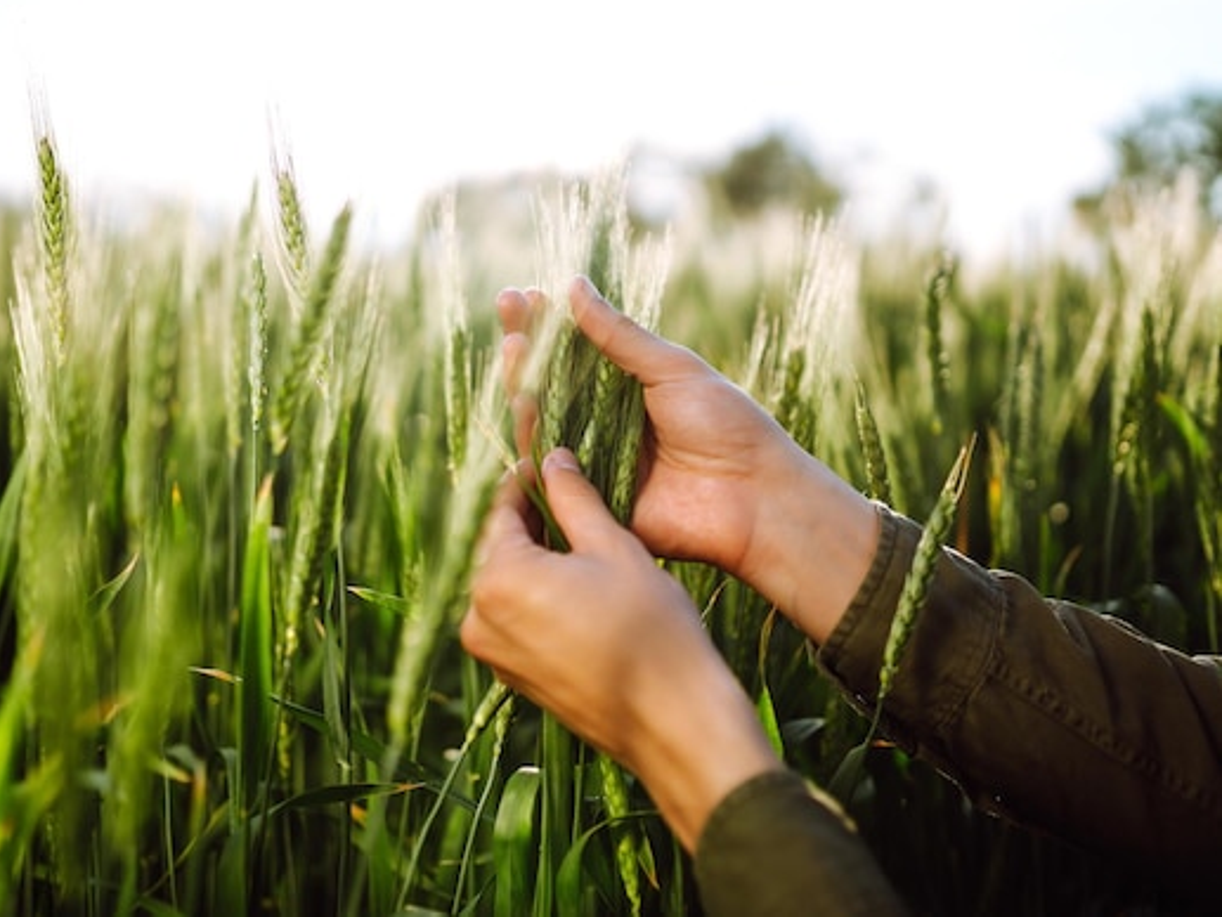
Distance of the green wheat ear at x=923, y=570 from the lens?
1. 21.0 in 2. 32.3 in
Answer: 1
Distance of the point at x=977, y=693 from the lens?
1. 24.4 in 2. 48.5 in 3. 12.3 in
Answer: 1
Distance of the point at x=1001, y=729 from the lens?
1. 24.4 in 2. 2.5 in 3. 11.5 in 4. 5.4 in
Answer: 1
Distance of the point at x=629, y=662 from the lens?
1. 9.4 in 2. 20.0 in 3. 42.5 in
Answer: 2
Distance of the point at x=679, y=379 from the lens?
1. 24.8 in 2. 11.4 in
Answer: 1
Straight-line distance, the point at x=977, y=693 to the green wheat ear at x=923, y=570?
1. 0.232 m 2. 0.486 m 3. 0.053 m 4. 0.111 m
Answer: 4
